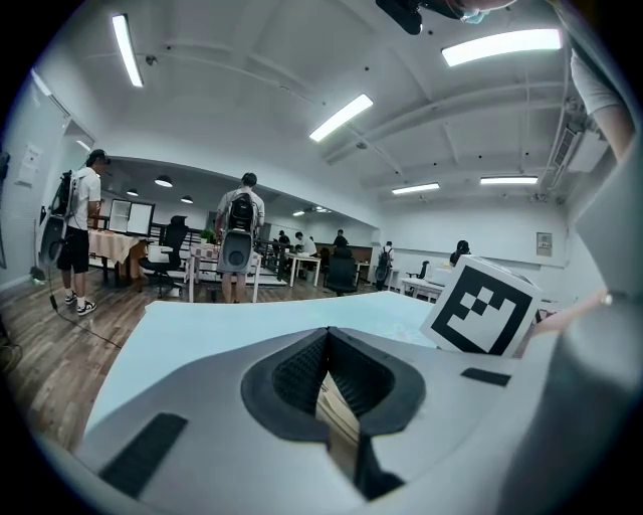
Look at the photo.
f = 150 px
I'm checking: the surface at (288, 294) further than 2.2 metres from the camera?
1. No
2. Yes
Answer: 2
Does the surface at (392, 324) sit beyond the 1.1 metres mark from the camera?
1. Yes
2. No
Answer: 2
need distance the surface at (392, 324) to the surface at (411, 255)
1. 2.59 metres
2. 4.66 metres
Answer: 2
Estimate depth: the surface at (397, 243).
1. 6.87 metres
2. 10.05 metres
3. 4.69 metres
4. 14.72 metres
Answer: 3
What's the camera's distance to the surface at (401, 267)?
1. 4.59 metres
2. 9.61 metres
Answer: 1
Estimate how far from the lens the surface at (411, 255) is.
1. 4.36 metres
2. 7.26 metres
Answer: 1
